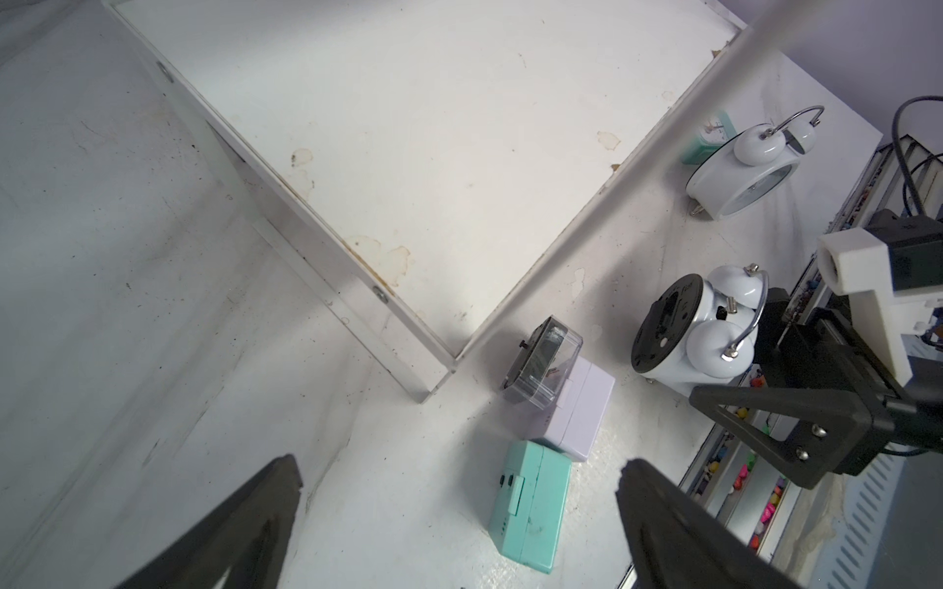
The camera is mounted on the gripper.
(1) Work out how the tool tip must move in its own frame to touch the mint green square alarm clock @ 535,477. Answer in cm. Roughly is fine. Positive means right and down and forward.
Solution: (+4, +10, +7)
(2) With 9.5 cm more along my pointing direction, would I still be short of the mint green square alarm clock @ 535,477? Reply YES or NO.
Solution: NO
